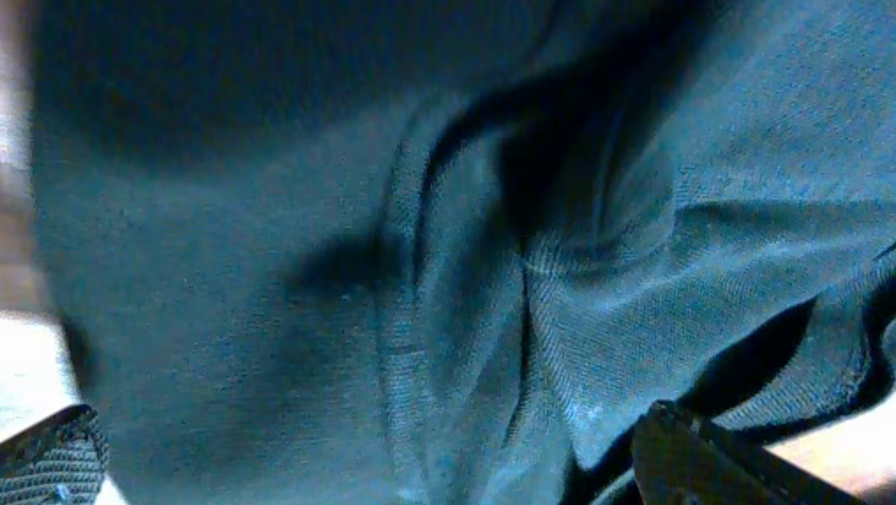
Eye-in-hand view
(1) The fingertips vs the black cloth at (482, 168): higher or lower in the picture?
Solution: lower
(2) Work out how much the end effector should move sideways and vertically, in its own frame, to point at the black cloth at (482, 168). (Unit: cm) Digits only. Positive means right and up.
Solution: (2.3, 3.2)
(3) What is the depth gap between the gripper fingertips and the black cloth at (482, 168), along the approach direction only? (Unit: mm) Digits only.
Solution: 39
